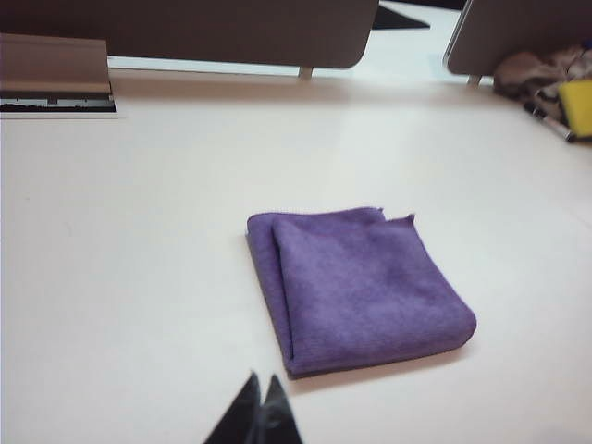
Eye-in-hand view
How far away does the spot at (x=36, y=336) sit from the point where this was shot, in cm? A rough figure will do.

27cm.

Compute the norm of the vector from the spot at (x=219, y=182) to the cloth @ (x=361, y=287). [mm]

194mm.

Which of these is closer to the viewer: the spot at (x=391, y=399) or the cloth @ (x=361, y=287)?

The spot at (x=391, y=399).

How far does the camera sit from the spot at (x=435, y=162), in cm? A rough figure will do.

58cm.

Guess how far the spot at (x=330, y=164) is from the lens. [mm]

523mm.

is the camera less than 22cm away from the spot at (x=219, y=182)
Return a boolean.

False

